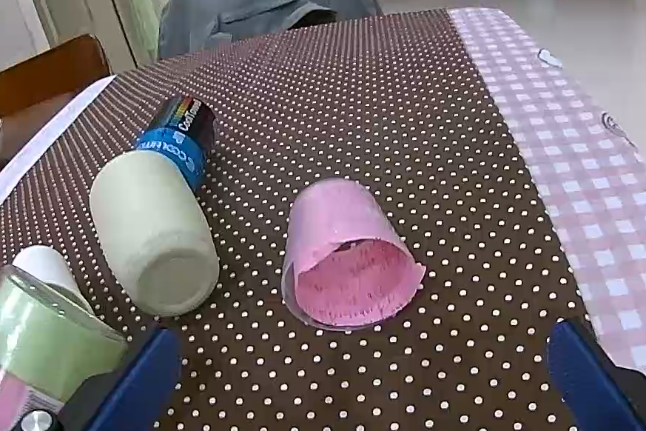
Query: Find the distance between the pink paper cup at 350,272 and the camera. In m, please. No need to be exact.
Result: Somewhere near 0.24 m.
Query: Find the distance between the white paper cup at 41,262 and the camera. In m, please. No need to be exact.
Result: Somewhere near 0.25 m.
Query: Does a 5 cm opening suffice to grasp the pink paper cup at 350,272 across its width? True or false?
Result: false
